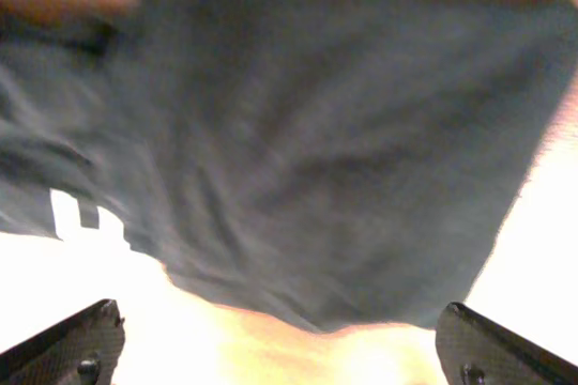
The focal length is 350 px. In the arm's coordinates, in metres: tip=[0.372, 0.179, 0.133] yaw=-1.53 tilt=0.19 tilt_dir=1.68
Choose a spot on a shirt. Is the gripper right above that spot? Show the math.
Shirt: at (314, 160)
Going straight down, the gripper lands at: (323, 152)
Error right in the image ≈ -0.006 m
Error up in the image ≈ -0.007 m
Image right, in the arm's axes = (cos(yaw), sin(yaw)) = (cos(-1.53), sin(-1.53)) = (0.041, -0.999)
Image up, in the arm's axes = (-sin(yaw), cos(yaw)) = (0.999, 0.041)
Move = error right × image right + error up × image up = -0.006 × (0.041, -0.999) + (-0.007) × (0.999, 0.041) = (-0.007, 0.006) m
Target = tip + move = (0.372, 0.179) + (-0.007, 0.006) = (0.365, 0.185) m
Distance to move = √((-0.007)² + 0.006²) = 0.009 m
Lined up (within 0.02 m)? 0.009 < 0.02, so yes
